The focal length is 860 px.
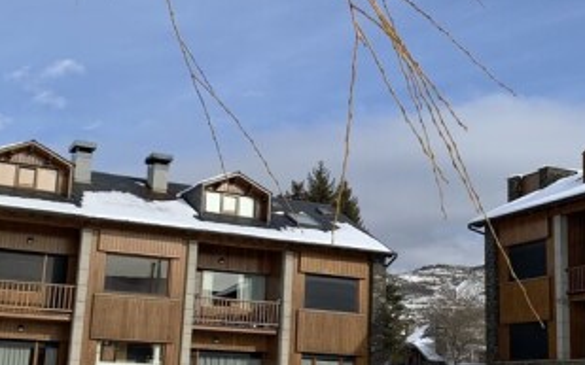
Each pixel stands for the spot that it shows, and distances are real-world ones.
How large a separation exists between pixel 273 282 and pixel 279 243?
5.39ft

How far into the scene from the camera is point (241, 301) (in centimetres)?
2817

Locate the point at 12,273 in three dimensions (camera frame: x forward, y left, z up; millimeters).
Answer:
(26319, 8457, -2760)

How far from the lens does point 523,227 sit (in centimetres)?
3041

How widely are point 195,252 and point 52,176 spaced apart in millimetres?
5082

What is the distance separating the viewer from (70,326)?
25843 mm

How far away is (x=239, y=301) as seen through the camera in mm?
28174

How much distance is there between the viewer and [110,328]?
2612 centimetres

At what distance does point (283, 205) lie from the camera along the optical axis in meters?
2.98

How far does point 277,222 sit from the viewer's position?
3005cm

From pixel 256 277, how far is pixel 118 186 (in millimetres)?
5798

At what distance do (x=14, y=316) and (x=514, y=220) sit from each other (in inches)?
677

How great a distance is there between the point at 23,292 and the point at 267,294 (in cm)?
805

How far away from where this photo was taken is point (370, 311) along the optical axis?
2983 cm

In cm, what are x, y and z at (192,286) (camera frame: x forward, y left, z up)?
(2743, 319, -332)

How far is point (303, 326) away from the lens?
2867cm

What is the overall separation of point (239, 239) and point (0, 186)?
752 cm

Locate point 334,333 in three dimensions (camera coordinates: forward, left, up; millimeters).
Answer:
(29153, -1424, -5175)
